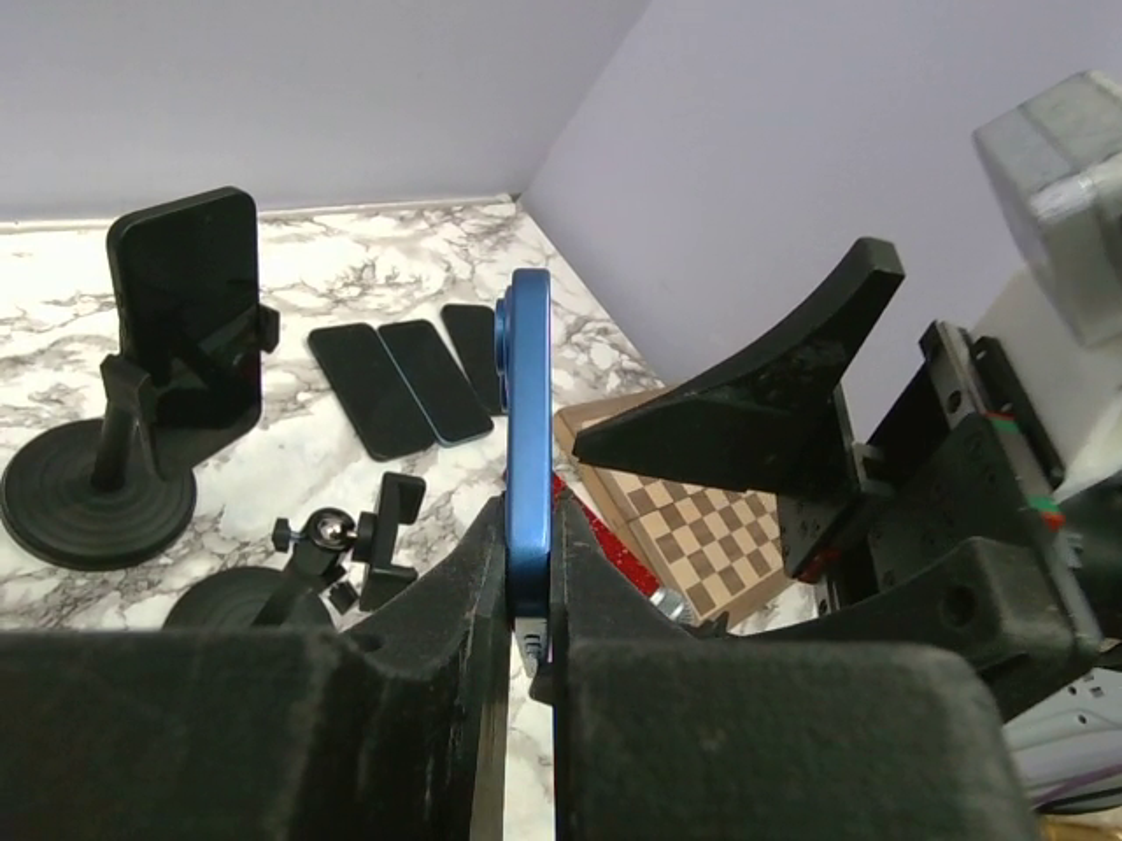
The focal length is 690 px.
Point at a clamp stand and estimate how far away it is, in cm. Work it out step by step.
Pixel: (83, 503)
Edges: (51, 430), (171, 543)
Apparent size = √((171 − 51)² + (543 − 430)²) = 165 px
Physical size ≈ 11.1 cm
Depth = focal length × physical size ÷ apparent size = 690 × 11.1 ÷ 165 = 46.4 cm
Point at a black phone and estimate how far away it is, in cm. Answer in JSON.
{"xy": [181, 254], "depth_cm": 29.4}
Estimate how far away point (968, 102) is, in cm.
68.7
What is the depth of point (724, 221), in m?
0.869
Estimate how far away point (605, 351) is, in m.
0.907
